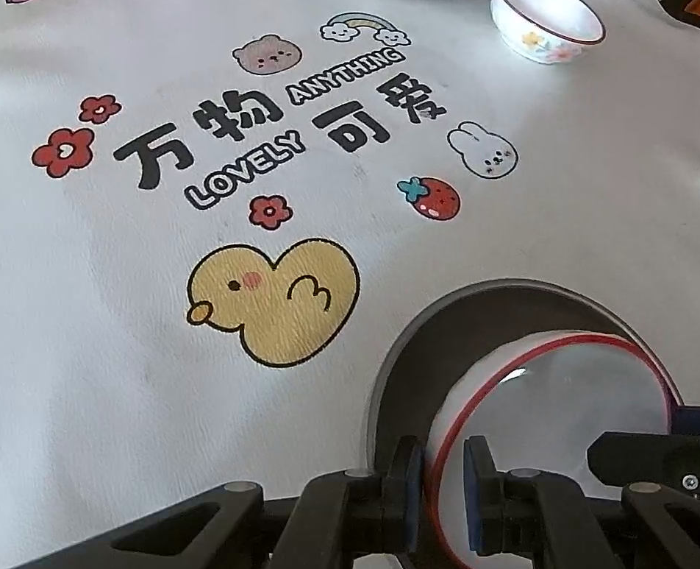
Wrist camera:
**Question:** I'd like to know which is nearer the camera: the spot at column 74, row 303 or the spot at column 275, row 225.
**Answer:** spot at column 74, row 303

**Question:** Please tell me the depth of the spot at column 528, row 110 as seen from the camera. Report lengths in inches. Just the number.
**Answer:** 12.7

**Question:** checking depth order, the spot at column 40, row 87 or the spot at column 299, row 361 nearer the camera?
**Answer:** spot at column 299, row 361

**Question:** Which of the spot at column 462, row 108 and the spot at column 65, row 366 is the camera farther from?
**Answer:** spot at column 462, row 108

